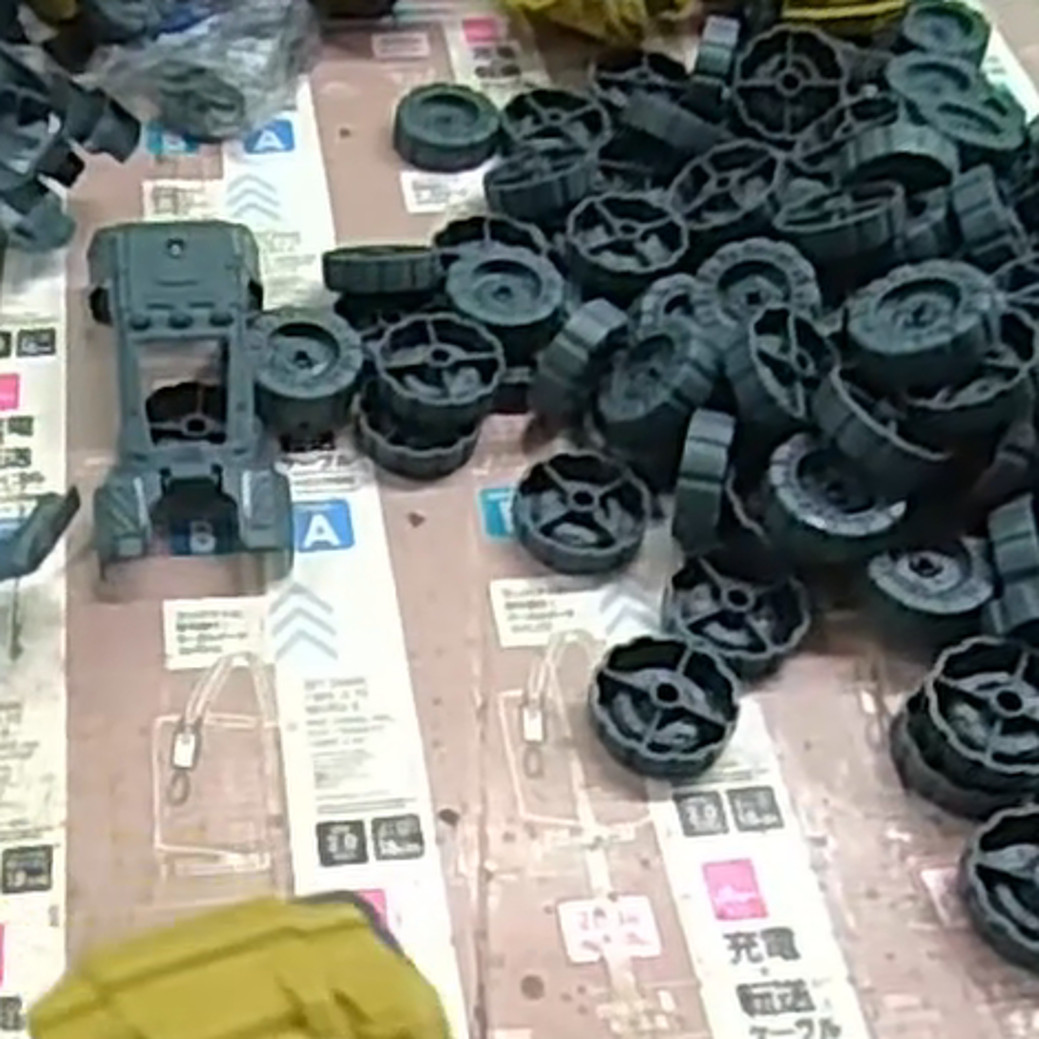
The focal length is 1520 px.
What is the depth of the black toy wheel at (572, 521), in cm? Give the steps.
Endpoints: (509, 512), (651, 512)
Physical size ≈ 4.2 cm
Size in pixels = 651 − 509 = 142 px
Distance from the camera = focal length × physical size / size in pixels = 1520 × 4.2 / 142 = 45.0 cm
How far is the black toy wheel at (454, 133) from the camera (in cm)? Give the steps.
Endpoints: (392, 128), (503, 128)
Physical size ≈ 4.2 cm
Size in pixels = 503 − 392 = 111 px
Distance from the camera = focal length × physical size / size in pixels = 1520 × 4.2 / 111 = 57.5 cm
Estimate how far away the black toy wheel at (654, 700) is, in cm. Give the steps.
Endpoints: (588, 708), (740, 708)
Physical size ≈ 4.1 cm
Size in pixels = 740 − 588 = 152 px
Distance from the camera = focal length × physical size / size in pixels = 1520 × 4.1 / 152 = 41.0 cm
